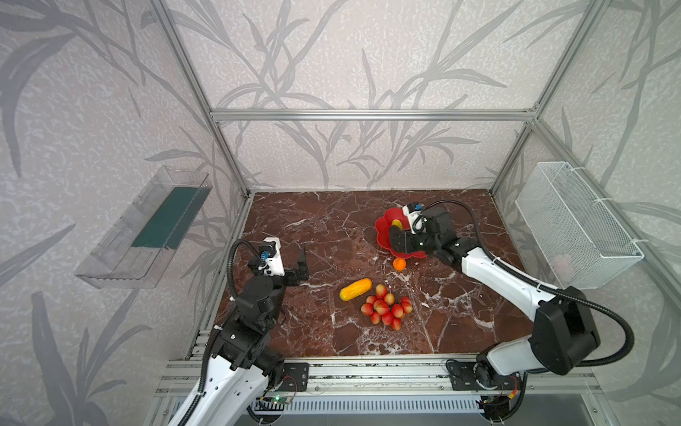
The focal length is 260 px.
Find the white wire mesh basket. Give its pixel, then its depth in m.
(579, 250), 0.788 m
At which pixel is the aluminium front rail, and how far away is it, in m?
(409, 375), 0.769 m
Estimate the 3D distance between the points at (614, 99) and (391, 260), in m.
0.799
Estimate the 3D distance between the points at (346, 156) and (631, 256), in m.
0.934
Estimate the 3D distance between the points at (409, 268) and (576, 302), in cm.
57.1
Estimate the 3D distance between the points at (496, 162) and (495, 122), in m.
0.211
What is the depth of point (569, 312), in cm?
47.3
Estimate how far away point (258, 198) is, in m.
1.220
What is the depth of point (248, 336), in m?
0.520
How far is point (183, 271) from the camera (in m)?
0.855
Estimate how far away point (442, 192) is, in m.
1.233
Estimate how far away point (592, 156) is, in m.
0.768
